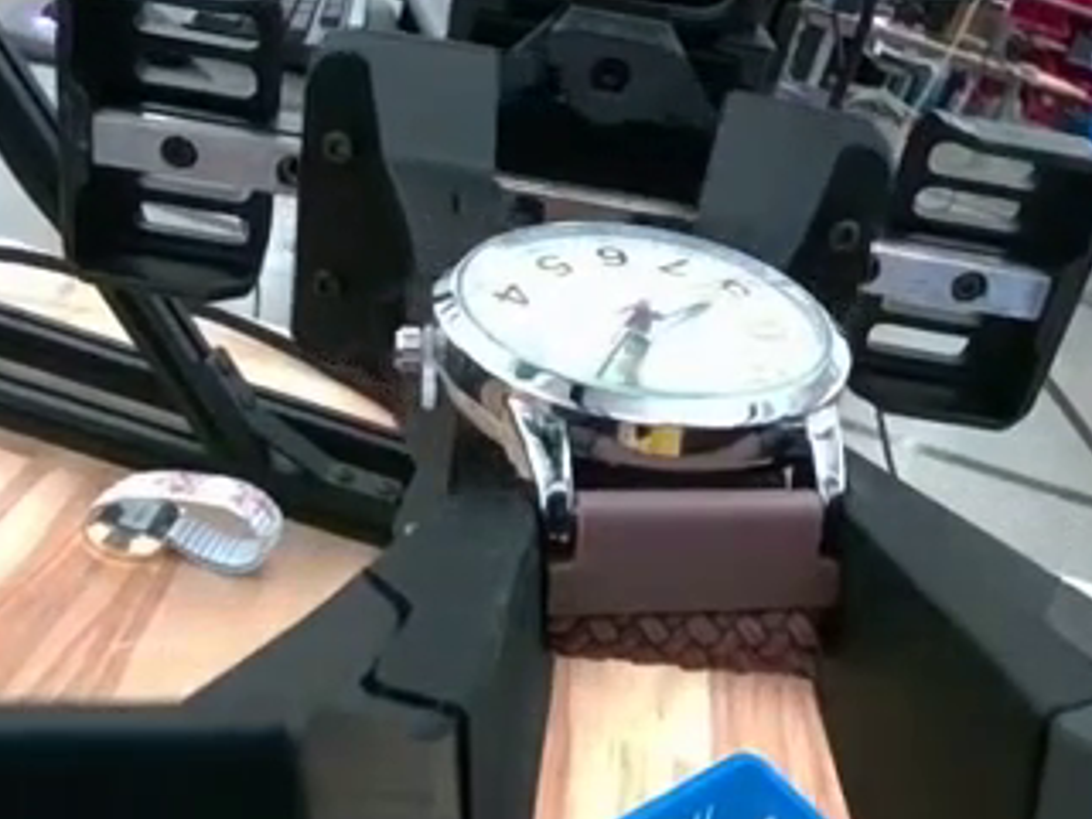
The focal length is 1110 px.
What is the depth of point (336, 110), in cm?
17.2
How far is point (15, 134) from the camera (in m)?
0.47
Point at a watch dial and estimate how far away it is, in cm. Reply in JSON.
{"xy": [633, 308], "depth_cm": 10.0}
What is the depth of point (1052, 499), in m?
3.03
